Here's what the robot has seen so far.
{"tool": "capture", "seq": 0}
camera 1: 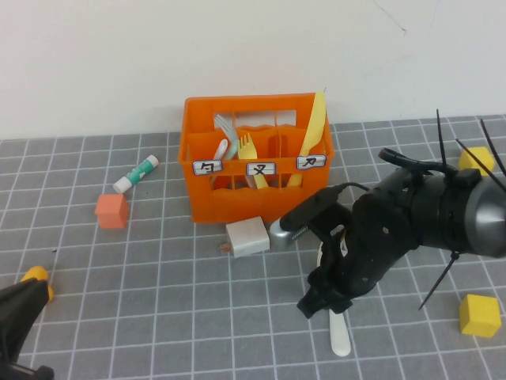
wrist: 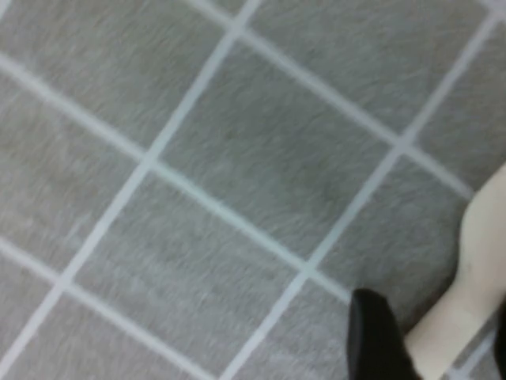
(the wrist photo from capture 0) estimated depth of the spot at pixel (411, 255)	121 mm
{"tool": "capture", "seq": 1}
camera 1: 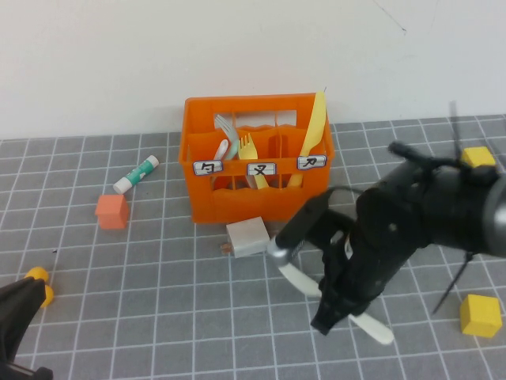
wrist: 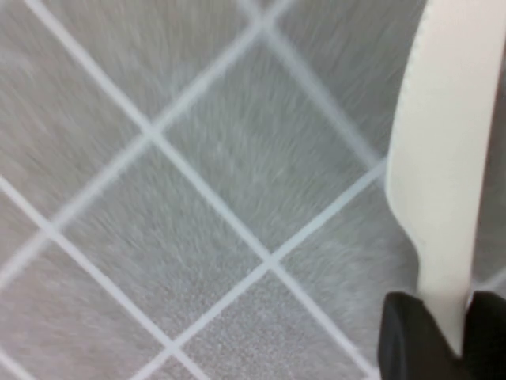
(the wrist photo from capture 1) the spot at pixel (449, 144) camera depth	121 mm
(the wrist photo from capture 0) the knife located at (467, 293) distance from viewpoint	120 mm
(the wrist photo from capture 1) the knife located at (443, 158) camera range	121 mm
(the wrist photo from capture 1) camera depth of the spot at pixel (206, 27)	123 mm
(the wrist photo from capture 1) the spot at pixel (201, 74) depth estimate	126 mm
